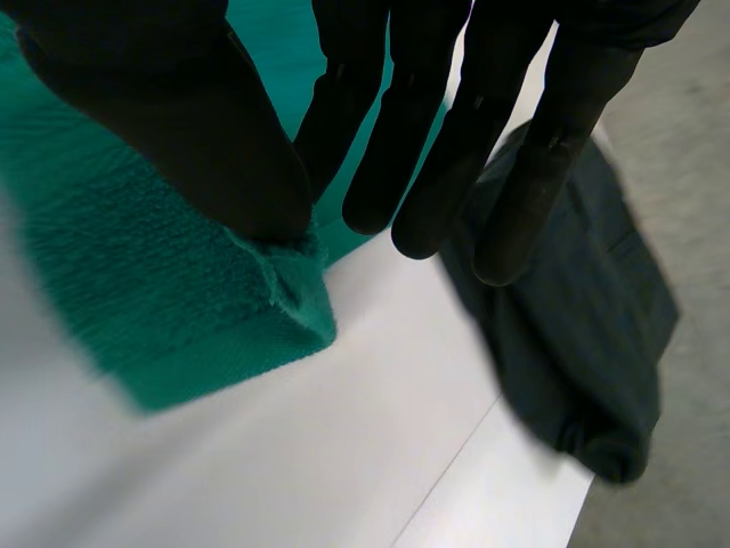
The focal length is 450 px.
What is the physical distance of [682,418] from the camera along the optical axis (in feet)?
2.305

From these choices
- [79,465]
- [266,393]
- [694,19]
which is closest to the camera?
[79,465]

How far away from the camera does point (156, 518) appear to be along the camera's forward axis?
16.0 centimetres

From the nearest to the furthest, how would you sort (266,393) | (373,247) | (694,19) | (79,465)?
(79,465)
(266,393)
(373,247)
(694,19)

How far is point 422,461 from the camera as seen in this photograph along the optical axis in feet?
0.807

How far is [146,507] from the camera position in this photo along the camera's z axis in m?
0.159

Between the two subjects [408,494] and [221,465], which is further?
[408,494]

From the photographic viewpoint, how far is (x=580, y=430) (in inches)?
11.58

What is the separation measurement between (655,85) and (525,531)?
1.794ft

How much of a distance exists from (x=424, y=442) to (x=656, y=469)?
2.442ft

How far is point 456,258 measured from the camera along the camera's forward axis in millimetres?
293

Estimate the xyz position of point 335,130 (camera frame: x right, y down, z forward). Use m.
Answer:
(-0.007, -0.040, 0.129)

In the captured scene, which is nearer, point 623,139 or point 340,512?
point 340,512

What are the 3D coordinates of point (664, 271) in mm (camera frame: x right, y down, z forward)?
(432, 1, 634)

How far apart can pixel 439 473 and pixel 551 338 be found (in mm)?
104

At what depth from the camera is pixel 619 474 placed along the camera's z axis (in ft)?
0.963

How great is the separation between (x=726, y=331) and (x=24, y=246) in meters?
0.779

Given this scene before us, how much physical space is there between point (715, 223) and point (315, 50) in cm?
58.8

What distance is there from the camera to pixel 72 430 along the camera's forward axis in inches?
5.92

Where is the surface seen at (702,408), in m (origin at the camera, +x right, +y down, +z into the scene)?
(0.518, 0.209, 0.676)

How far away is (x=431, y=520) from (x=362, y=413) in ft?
0.247

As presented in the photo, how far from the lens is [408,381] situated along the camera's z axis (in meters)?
0.251

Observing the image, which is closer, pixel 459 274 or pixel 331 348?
pixel 331 348
